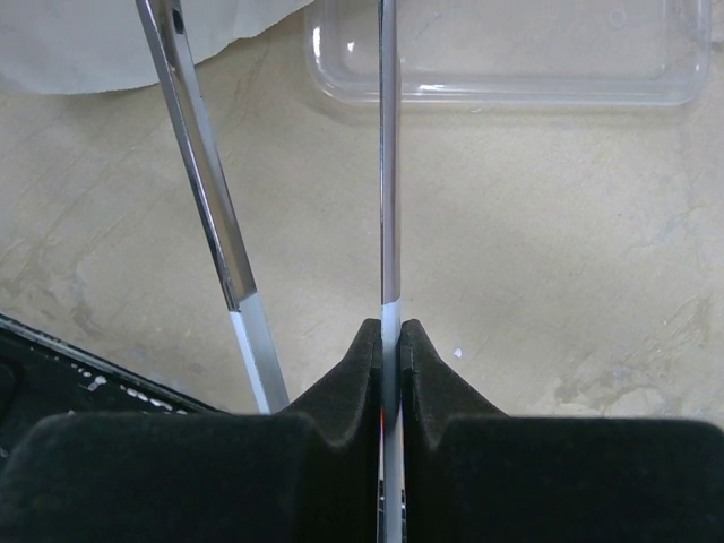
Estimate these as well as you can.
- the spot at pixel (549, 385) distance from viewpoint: 0.316 m
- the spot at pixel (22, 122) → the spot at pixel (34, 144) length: 0.013 m
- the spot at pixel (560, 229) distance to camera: 0.308 m
